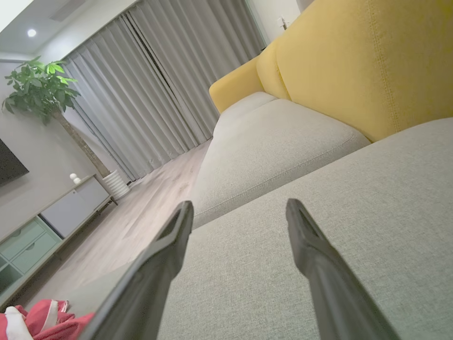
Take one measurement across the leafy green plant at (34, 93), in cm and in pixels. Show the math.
Actual span ≈ 75.0 cm
Edge pixels: (6, 109), (66, 76)
Span in the image = √((66 − 6)² + (109 − 76)²) = 68 px
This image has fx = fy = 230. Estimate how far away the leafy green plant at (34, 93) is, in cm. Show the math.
Depth = focal length × actual span / span in the image = 230 × 75.0 / 68 = 253.7 cm
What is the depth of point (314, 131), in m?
0.666
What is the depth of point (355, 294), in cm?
6.3
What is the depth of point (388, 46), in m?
0.443
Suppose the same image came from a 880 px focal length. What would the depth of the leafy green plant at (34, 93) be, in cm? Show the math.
Depth = focal length × actual span / span in the image = 880 × 75.0 / 68 = 970.6 cm
